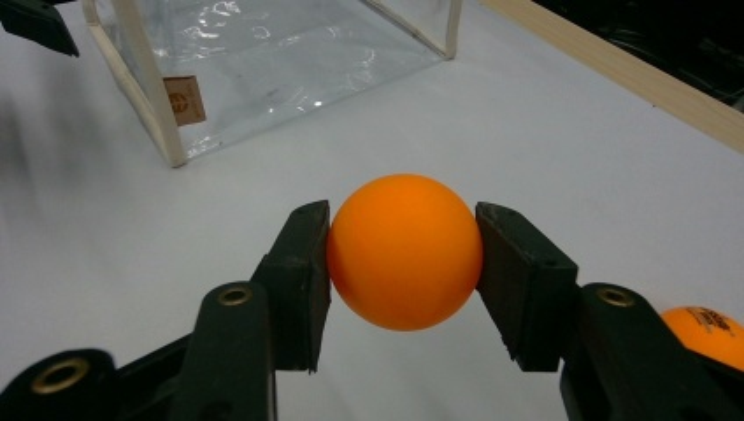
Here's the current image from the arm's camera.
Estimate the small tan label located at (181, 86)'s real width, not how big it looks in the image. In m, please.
It's about 0.017 m across.
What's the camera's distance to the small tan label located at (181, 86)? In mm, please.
That's 219 mm.
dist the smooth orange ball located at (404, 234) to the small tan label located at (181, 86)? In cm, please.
Estimated: 20.1 cm.
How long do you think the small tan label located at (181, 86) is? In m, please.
I'd put the small tan label located at (181, 86) at 0.029 m.
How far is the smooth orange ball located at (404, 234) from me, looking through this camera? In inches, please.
Roughly 2.9 in from the viewpoint.
